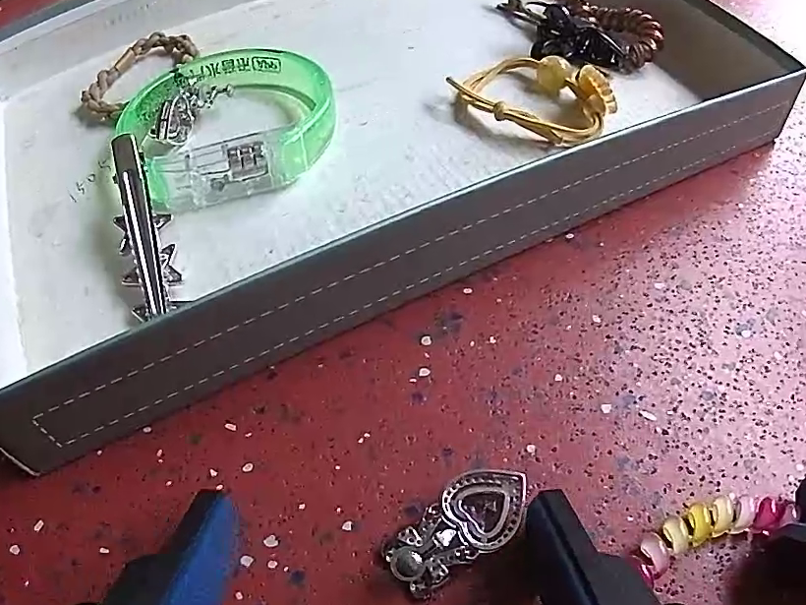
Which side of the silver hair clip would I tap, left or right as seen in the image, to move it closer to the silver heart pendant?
Left
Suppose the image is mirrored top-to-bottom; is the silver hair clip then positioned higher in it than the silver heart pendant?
No
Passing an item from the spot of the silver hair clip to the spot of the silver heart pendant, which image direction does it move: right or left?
Right
